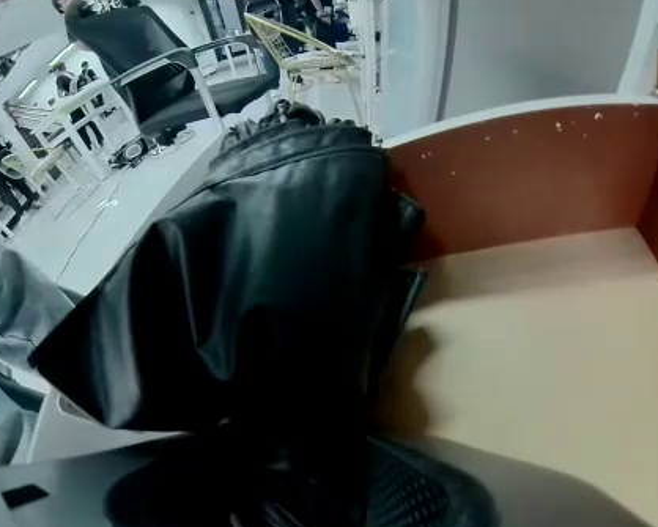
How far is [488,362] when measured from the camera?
0.377ft

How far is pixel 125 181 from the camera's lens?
4.670 ft

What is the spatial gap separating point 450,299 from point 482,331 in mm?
30

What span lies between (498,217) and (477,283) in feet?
0.149

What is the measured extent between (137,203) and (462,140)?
163.2 cm

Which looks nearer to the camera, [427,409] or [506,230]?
[427,409]

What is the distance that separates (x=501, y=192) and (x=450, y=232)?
4.1cm

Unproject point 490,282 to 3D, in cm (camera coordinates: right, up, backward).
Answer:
(10.8, -0.9, -14.5)

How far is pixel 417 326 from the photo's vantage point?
148 mm

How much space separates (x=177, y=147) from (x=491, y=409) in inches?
87.07

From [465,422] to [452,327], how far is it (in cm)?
5.6

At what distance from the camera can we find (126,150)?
1.574m

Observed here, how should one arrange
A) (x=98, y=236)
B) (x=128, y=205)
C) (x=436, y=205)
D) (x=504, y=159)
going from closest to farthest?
(x=504, y=159)
(x=436, y=205)
(x=98, y=236)
(x=128, y=205)

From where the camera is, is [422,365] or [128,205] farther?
[128,205]

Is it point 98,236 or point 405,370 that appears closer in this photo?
point 405,370

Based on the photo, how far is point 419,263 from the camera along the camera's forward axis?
18.2 cm

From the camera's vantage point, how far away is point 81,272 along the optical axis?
879 millimetres

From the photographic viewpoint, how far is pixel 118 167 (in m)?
1.589

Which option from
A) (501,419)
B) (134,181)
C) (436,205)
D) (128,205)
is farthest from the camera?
(134,181)

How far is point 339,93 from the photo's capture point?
6.517 feet

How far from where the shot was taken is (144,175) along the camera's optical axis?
1409 mm

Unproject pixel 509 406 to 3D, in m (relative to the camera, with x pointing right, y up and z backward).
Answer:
(0.096, -0.069, -0.095)

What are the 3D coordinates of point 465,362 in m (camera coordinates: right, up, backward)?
(0.079, -0.054, -0.121)
